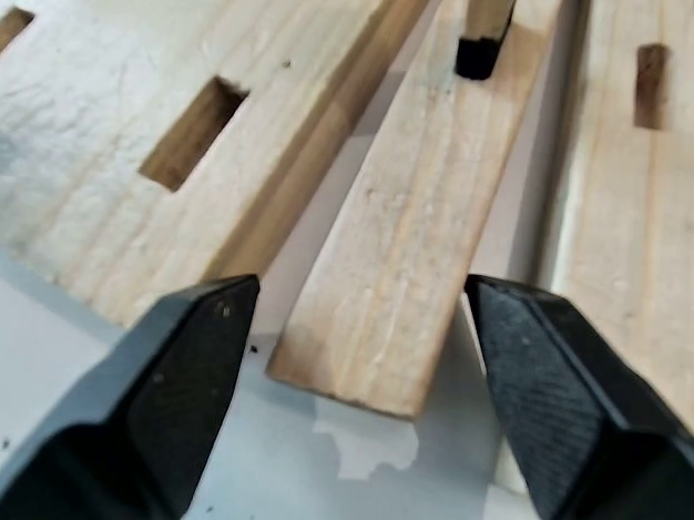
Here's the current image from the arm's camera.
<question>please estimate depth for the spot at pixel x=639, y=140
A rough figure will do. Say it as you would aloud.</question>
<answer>four inches</answer>
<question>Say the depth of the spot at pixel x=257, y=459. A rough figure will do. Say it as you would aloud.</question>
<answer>four inches</answer>
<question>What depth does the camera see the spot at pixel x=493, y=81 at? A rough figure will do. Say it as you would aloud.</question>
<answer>four inches</answer>
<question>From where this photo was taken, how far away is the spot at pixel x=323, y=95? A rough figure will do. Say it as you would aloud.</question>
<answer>four inches</answer>
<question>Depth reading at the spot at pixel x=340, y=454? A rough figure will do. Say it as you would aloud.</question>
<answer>four inches</answer>
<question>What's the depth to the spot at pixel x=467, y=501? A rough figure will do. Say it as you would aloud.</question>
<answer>three inches</answer>
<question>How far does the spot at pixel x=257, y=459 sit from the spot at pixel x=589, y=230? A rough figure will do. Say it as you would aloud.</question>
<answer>four inches</answer>
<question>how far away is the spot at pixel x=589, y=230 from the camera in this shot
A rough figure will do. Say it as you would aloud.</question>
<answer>four inches</answer>
